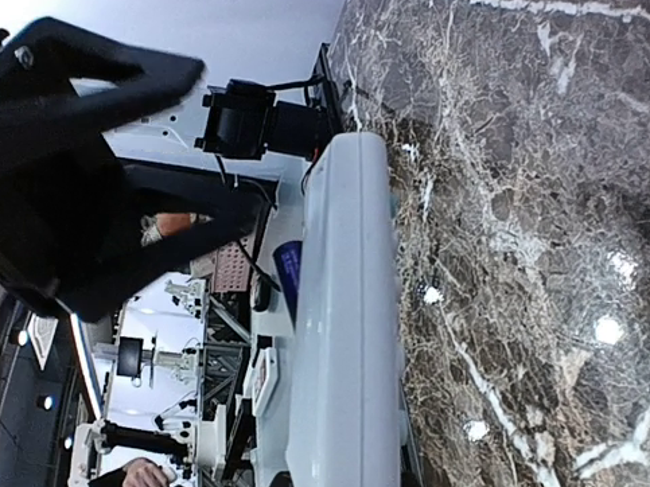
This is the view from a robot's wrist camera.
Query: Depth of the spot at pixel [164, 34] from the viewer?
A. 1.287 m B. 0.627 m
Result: B
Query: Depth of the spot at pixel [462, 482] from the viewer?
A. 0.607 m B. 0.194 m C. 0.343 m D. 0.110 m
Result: B
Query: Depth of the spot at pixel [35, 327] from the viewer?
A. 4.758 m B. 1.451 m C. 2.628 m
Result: A
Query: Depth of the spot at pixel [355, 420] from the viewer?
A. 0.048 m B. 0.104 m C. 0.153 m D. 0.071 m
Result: D
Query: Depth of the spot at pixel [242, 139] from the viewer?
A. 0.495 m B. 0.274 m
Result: A
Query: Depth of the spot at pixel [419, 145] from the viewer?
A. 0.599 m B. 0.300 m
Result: B
